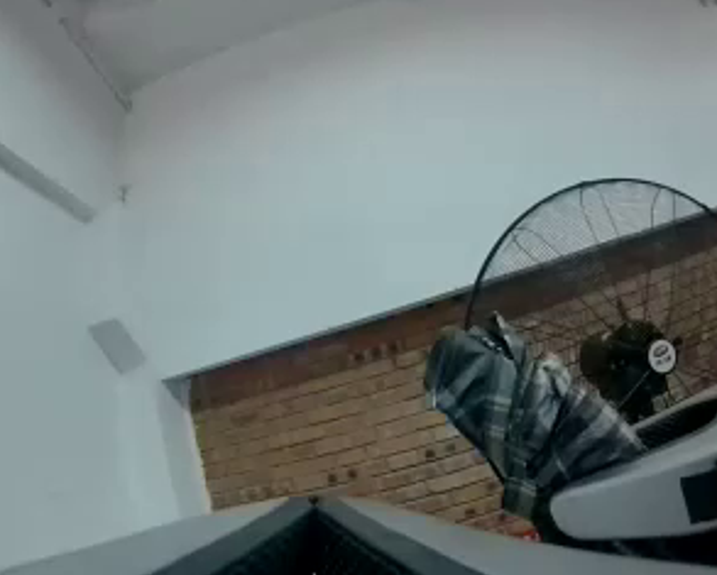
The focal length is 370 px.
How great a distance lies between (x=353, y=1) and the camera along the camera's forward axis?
181.5 centimetres

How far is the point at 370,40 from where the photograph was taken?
1723mm

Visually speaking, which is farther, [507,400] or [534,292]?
[534,292]

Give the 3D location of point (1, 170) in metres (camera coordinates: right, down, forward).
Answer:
(-1.180, -0.431, 0.889)

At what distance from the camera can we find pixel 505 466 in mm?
164

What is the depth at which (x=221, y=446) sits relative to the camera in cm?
132.8

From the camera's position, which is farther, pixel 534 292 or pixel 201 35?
pixel 201 35

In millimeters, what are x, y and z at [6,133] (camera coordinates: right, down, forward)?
(-1155, -556, 875)

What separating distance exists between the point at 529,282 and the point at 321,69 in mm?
1363

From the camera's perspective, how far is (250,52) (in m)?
1.789

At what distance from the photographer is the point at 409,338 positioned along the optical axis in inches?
55.03

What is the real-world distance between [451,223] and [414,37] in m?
1.075

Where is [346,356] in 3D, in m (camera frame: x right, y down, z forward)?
(-0.045, 0.263, 1.399)

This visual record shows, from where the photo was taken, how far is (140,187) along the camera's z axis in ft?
5.162

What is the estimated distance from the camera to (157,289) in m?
1.391

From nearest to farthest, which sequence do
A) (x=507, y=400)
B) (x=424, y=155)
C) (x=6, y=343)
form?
1. (x=507, y=400)
2. (x=6, y=343)
3. (x=424, y=155)

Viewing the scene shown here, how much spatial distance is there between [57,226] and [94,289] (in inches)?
11.50

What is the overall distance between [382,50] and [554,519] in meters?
2.009

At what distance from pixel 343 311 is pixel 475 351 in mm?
1120

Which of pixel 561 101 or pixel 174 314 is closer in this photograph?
pixel 174 314

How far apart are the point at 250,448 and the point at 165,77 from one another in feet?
6.768

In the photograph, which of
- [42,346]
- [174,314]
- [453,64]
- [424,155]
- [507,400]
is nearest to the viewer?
[507,400]

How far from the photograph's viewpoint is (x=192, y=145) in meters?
1.614
